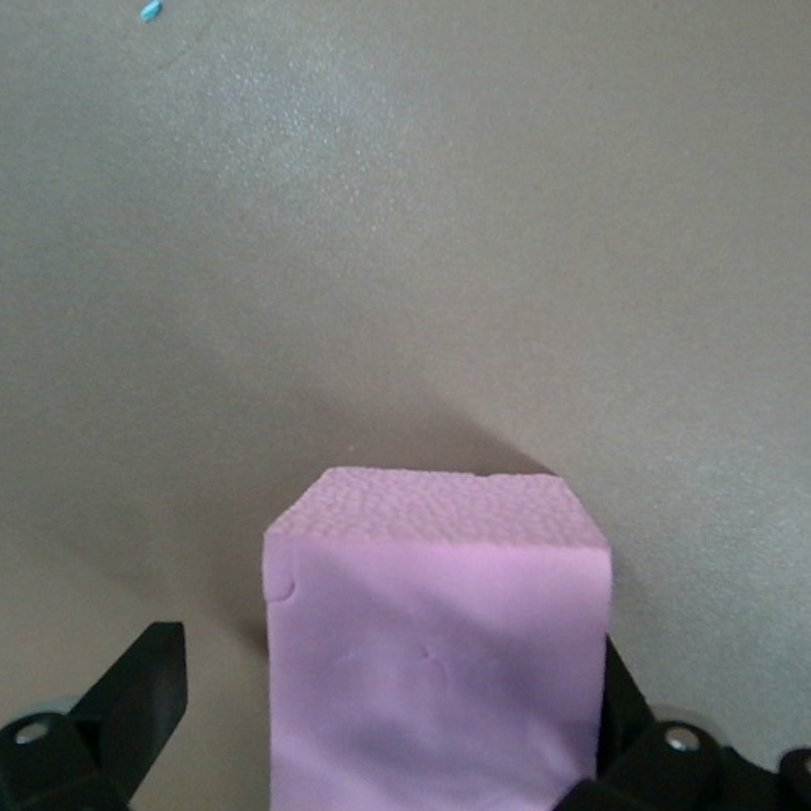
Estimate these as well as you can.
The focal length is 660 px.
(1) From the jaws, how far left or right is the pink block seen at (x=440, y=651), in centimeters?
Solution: 1.4 to the right
